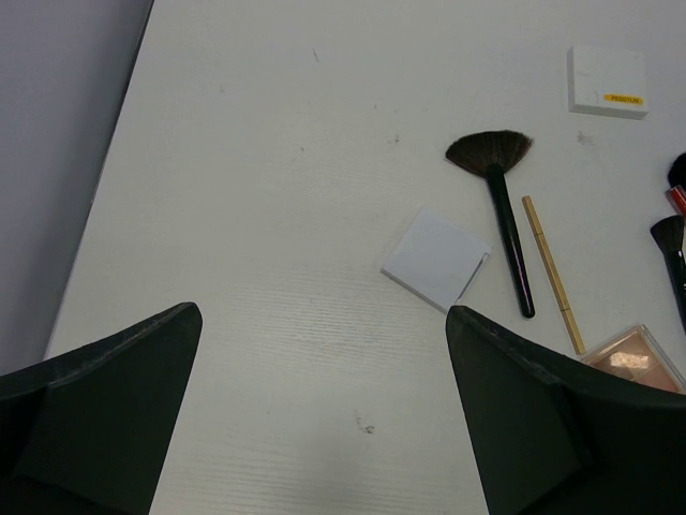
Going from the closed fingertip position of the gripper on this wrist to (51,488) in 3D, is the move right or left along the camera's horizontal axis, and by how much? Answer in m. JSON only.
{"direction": "left", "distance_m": 0.046}

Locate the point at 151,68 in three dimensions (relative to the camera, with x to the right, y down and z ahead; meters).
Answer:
(-0.200, -0.210, 0.443)

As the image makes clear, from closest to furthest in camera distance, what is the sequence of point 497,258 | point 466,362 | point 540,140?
point 466,362 < point 497,258 < point 540,140

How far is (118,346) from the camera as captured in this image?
3.94 inches

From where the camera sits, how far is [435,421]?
34.8 centimetres

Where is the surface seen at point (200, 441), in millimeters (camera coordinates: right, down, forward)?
(-114, 146, 343)

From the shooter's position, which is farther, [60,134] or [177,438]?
[60,134]

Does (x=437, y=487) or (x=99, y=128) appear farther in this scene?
(x=99, y=128)

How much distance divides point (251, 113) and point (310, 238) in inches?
5.89

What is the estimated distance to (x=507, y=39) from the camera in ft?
1.49

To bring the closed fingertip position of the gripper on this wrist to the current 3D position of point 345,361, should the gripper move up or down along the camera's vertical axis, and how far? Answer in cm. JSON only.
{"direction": "down", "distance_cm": 6.6}

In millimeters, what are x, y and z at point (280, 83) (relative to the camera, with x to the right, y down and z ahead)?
(-61, -190, 438)

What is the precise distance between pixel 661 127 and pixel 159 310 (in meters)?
0.53

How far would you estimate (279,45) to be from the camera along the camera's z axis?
451 millimetres

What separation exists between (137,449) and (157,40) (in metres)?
0.48

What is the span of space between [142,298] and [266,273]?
0.373 ft

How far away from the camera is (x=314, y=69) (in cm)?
44.2

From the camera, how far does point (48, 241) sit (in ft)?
1.29

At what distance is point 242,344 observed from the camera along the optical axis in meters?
0.36

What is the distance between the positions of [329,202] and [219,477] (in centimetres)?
25.6

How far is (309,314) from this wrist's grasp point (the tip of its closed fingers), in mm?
225

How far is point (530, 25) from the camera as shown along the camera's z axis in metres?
0.46

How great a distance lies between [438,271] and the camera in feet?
1.23

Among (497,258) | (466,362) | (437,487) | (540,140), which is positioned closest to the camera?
(466,362)

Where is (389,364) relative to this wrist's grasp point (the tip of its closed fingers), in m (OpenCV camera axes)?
(0.049, 0.069, 0.211)

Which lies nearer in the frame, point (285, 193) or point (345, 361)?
point (345, 361)

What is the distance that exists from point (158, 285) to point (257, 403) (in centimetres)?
13.9
